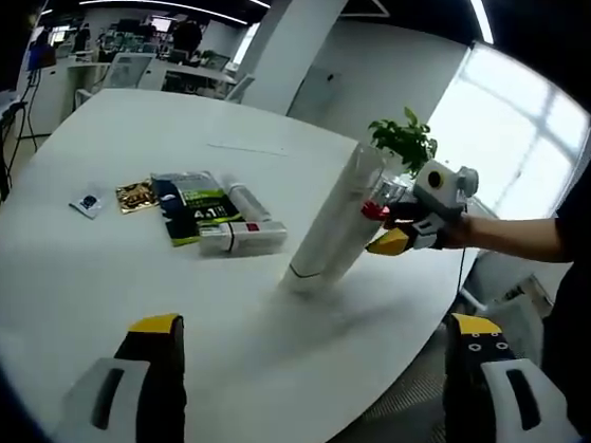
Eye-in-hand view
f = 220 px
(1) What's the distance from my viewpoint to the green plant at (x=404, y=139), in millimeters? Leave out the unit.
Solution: 895
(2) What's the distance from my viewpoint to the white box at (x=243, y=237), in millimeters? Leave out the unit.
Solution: 271
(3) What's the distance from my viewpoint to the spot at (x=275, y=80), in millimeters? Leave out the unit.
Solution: 2592
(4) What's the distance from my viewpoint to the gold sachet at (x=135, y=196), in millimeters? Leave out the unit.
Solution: 267
